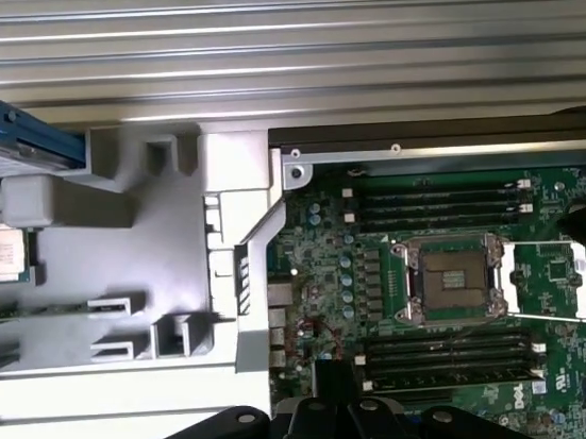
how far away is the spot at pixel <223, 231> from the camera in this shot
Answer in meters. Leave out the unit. 0.213
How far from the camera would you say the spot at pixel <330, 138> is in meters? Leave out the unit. 0.206
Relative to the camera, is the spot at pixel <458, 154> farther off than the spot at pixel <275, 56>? No
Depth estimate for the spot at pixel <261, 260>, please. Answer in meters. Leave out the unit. 0.220
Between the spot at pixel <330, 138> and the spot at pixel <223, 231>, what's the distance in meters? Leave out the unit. 0.071
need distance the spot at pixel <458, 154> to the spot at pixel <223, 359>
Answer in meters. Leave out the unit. 0.269
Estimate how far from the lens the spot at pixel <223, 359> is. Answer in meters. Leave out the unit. 0.372
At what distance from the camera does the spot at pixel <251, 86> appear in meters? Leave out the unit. 0.382
